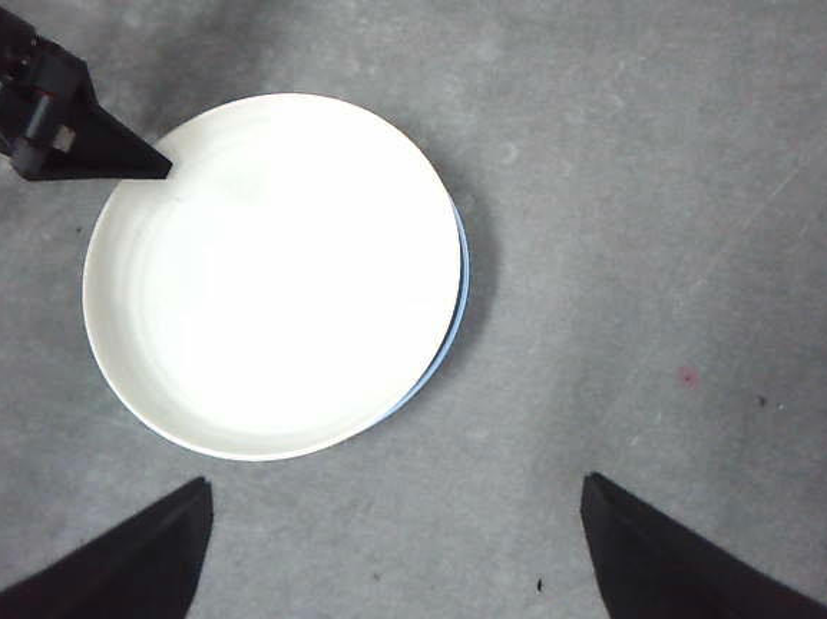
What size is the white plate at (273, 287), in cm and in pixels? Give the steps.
Actual size ~ 20.5 cm
Opposite edges: (137, 414), (410, 142)
Size in pixels = sqrt((410 - 137)**2 + (414 - 142)**2) = 385 px
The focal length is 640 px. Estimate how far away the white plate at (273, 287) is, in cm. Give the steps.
Distance = focal length * actual size / size in pixels = 640 * 20.5 / 385 = 34.1 cm
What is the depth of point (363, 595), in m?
0.328
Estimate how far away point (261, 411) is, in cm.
34.9
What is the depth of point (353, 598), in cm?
32.8
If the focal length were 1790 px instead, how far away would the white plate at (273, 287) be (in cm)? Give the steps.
Distance = focal length * actual size / size in pixels = 1790 * 20.5 / 385 = 95.3 cm
